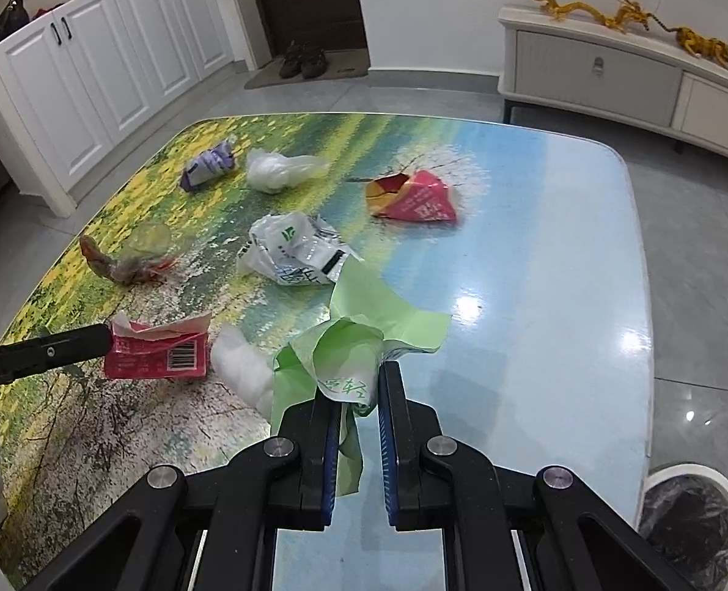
Could you estimate how far the spot at pixel (417, 291) is from the camera, in m? No need to be exact. Answer: approximately 0.24m
The white tissue wad seen at (244, 365) or the red-yellow carton seen at (415, 203): which one is farther away from the camera? Answer: the red-yellow carton
Compare the white printed bag seen at (296, 252) with the purple wrapper seen at (207, 166): which one is closer to the camera? Answer: the white printed bag
Please report the distance between the lens and the crumpled light-green bag seen at (357, 343). Give it in m. No need to be exact. Answer: approximately 0.12m
Tell which is farther away: the spot at pixel (509, 270) or the spot at pixel (642, 408). Answer: the spot at pixel (509, 270)
What distance separates the spot at pixel (375, 491) from the camera, in m? No need to be exact. Answer: approximately 0.17m
